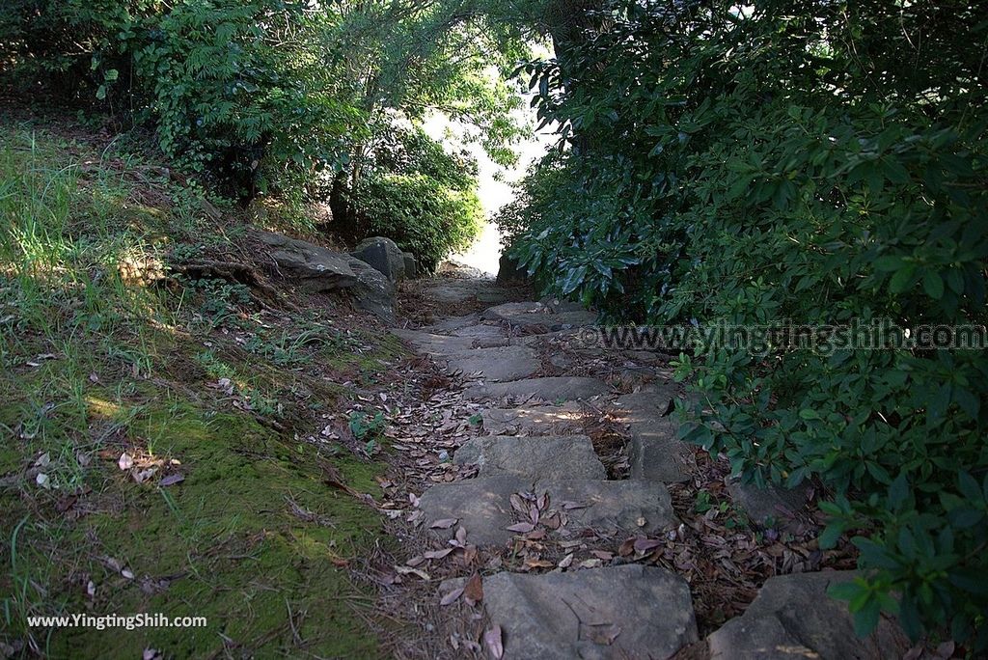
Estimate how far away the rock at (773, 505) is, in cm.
266.8
